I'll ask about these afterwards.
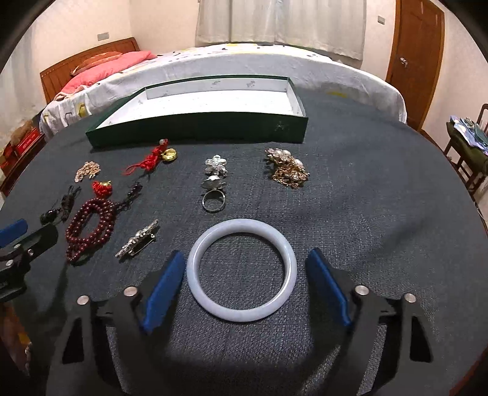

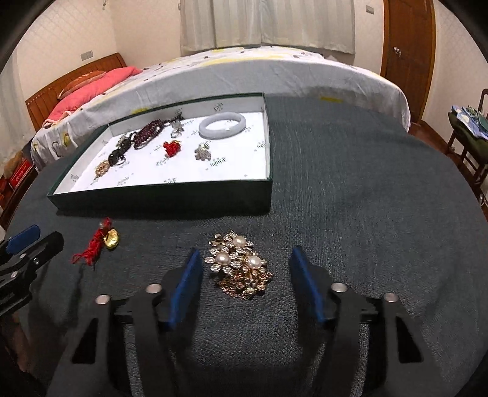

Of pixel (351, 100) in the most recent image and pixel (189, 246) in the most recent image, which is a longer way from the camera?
pixel (351, 100) in the most recent image

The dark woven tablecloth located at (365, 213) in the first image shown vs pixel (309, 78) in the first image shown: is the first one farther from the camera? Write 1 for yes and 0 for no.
0

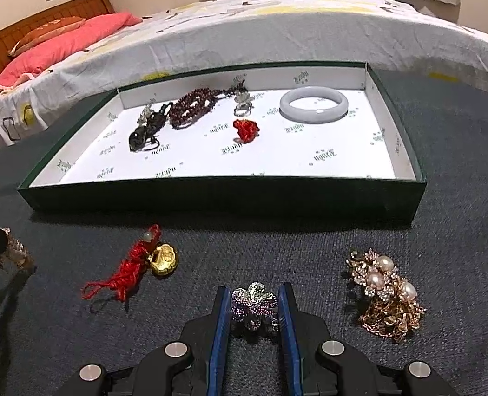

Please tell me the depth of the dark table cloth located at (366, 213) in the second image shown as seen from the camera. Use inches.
5.4 in

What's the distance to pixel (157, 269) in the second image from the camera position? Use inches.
4.9 in

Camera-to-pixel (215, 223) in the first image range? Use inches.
5.3 in

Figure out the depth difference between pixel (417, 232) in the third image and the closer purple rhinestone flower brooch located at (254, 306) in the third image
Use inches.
0.9 in

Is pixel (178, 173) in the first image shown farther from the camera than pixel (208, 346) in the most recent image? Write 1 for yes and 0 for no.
1

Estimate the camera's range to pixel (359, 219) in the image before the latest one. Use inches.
5.4 in

